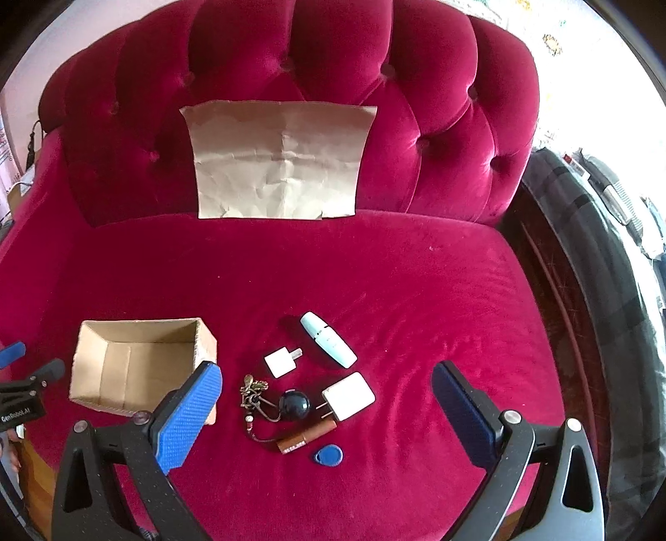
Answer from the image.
The small white adapter at pixel (281, 362) has a width of 1.2 in.
Between the blue key fob at pixel (329, 455) and the red velvet sofa seat at pixel (396, 291), the more distant from the lens is the red velvet sofa seat.
From the viewpoint of this photo, the empty open cardboard box at pixel (137, 368) is 10.9 in away.
The distance separating the dark round ball at pixel (294, 406) and the blue key fob at pixel (329, 455) is roughly 3.0 in.
As the crow flies, the brown cylinder at pixel (306, 435) to the creased brown paper sheet at pixel (279, 160) is 16.9 in.
